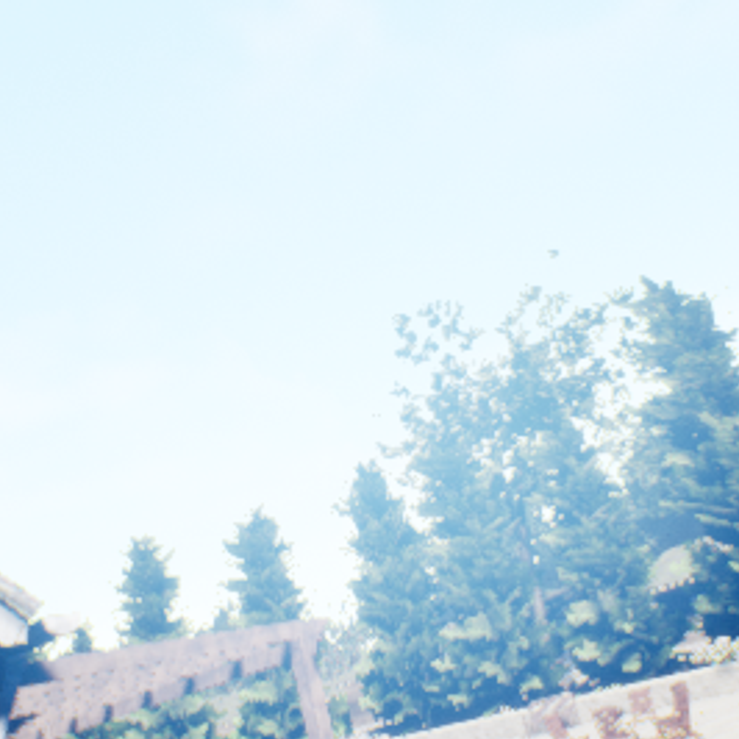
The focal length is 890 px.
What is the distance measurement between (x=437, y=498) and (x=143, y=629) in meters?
19.9

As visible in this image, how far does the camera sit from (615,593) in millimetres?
31736

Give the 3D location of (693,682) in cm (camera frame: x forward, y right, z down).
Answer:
(2734, 976, 946)

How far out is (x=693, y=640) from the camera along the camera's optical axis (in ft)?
169

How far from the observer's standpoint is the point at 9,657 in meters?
6.20

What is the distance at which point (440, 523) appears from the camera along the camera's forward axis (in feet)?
119

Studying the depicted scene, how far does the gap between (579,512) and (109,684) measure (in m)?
27.0

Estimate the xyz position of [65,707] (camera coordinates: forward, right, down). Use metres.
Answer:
(9.71, -3.34, 3.69)

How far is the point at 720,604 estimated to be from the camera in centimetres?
2961

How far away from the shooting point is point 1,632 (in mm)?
5741

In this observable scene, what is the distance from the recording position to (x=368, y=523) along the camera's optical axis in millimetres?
38984

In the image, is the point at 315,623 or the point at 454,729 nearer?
the point at 315,623

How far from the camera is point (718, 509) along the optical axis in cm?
2949

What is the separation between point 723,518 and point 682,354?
570 centimetres

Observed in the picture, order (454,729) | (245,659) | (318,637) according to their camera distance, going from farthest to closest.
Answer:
(454,729)
(245,659)
(318,637)

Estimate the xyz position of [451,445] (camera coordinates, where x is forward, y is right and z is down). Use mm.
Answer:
(37969, 3436, 3253)

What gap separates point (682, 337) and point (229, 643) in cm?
2657

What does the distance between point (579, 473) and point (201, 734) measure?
81.1 ft

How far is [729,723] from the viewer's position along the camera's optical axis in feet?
65.2

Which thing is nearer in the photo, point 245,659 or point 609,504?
point 245,659

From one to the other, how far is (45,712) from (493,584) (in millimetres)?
27610

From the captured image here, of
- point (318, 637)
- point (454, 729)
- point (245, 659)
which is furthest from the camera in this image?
point (454, 729)
